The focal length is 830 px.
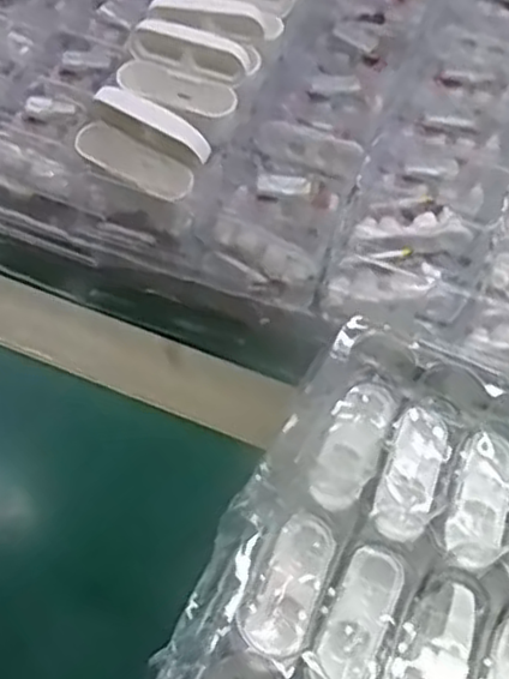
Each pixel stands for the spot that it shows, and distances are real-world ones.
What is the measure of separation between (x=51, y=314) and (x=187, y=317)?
7.6 cm

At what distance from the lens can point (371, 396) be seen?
1.257ft

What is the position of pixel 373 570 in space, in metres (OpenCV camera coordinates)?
(0.049, 0.097, 0.349)

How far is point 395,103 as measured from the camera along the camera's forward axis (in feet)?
1.67

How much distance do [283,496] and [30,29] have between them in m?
0.33

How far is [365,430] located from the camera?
0.38m

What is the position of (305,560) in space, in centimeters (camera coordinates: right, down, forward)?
(2.0, 9.2, 34.3)

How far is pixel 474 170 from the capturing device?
482 mm

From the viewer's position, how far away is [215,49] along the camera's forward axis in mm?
426

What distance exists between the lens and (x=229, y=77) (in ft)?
1.41

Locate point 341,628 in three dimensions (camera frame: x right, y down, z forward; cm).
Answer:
(3.5, 11.8, 33.7)

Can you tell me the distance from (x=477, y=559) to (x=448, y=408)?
0.226ft

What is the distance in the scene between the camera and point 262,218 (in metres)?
0.46

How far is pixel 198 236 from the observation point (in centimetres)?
42.9

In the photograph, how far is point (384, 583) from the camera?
347mm
